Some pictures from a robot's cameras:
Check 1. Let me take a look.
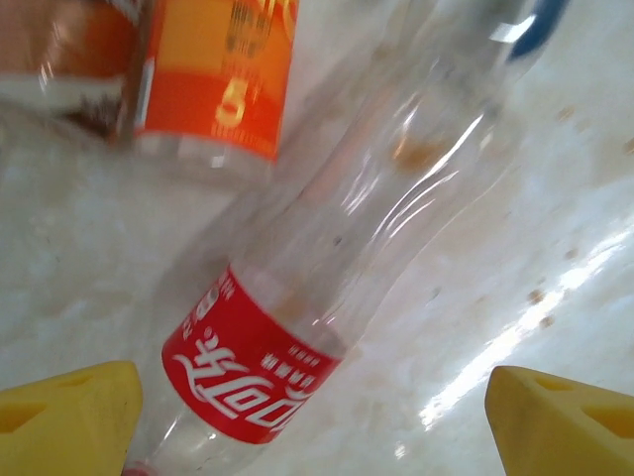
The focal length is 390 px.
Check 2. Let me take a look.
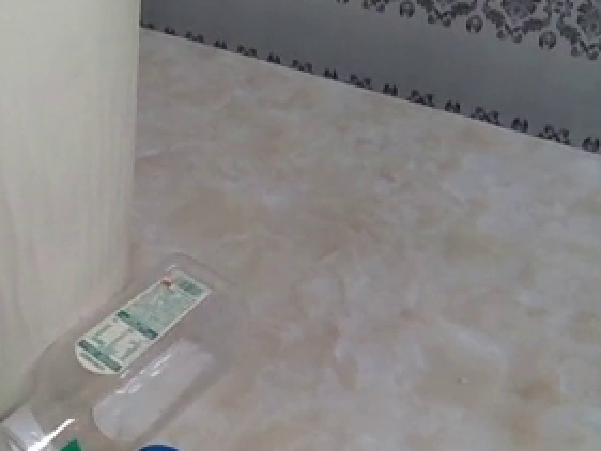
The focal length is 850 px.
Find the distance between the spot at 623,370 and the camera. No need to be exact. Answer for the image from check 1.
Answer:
7 inches
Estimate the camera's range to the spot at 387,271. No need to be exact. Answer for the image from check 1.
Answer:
8 inches
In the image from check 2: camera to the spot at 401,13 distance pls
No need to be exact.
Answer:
31 inches
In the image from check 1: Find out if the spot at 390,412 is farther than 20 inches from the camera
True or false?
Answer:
False
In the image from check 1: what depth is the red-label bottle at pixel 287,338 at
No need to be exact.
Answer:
5 inches
